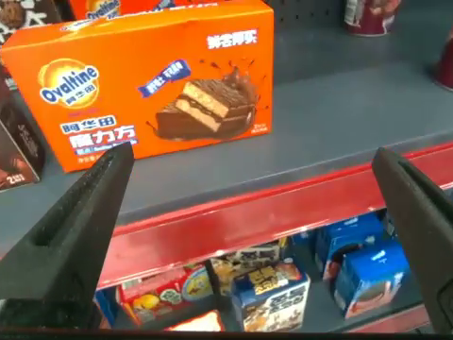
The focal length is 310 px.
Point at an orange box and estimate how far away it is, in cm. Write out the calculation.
Location: (151, 79)
Edges: (27, 102), (272, 67)
Apparent size = √((272 − 27)² + (102 − 67)²) = 247 px
Real size ≈ 17.2 cm
Depth = focal length × real size ÷ apparent size = 310 × 17.2 ÷ 247 = 21.6 cm
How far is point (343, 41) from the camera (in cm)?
41.8
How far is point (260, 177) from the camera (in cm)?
23.0
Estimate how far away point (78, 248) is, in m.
0.08
